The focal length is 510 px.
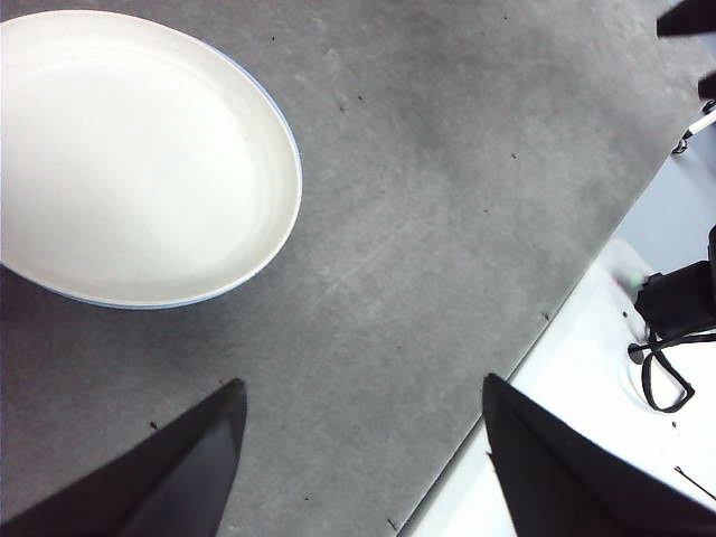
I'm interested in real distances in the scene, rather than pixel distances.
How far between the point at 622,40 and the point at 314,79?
1.563ft

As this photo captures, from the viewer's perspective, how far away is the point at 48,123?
28.4cm

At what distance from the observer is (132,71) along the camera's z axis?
0.309 m

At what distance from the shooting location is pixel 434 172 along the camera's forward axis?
0.445 meters

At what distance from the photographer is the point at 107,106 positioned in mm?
302

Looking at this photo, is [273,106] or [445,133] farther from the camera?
[445,133]

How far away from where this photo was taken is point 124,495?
0.075m

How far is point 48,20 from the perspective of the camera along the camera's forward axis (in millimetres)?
274

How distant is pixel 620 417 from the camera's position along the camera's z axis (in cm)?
43.9

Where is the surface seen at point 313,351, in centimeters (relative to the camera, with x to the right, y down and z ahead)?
(-3.5, 5.6, 34.1)

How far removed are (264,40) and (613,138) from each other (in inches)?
15.96

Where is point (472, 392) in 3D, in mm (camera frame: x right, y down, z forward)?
(80, 93, 385)

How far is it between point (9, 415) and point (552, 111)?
0.539m

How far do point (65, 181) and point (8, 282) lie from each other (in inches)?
2.47

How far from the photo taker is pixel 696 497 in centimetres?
44.7

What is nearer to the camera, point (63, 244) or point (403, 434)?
point (63, 244)

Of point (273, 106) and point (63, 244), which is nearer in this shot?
point (63, 244)

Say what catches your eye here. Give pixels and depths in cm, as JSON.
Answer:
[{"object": "white plate", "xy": [135, 157], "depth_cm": 30.8}]
